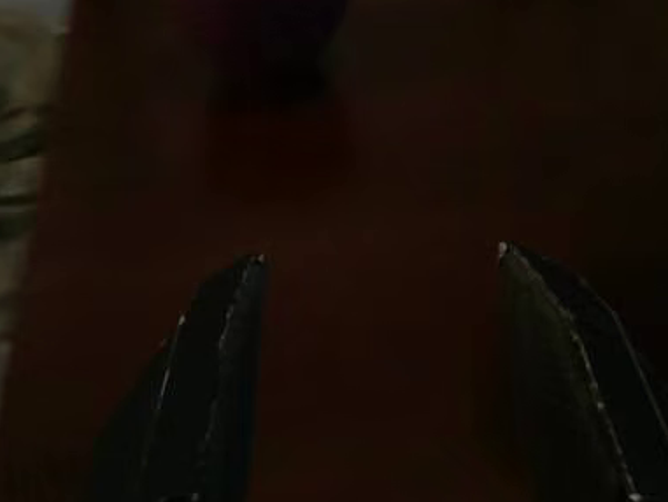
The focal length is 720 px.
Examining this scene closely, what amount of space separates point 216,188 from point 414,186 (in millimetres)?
84

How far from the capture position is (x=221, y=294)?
0.092 m

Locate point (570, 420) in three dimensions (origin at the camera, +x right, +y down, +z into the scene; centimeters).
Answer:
(2.6, 1.9, 8.2)

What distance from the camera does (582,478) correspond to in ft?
0.258

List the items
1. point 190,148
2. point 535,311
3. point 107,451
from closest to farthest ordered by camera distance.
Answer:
1. point 107,451
2. point 535,311
3. point 190,148

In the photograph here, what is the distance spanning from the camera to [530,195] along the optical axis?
0.285 meters

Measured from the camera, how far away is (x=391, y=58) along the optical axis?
0.369 metres

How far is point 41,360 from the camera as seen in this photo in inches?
9.76

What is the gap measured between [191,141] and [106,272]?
0.085m

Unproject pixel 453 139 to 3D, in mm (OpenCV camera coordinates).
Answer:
(53, -50, 317)

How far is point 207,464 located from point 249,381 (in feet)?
0.069

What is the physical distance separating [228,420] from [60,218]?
245mm

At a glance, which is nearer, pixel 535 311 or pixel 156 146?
pixel 535 311

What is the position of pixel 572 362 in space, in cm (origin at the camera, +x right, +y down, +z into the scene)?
(2.7, 1.3, 8.4)

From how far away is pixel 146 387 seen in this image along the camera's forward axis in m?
0.079

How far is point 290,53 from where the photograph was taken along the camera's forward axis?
330 mm

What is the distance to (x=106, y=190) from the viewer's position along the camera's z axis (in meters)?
0.310

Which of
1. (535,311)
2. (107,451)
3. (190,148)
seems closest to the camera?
(107,451)

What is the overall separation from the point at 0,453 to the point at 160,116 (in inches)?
7.00

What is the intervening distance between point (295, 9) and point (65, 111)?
5.39 inches

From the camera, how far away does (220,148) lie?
0.324 m

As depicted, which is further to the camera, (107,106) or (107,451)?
(107,106)
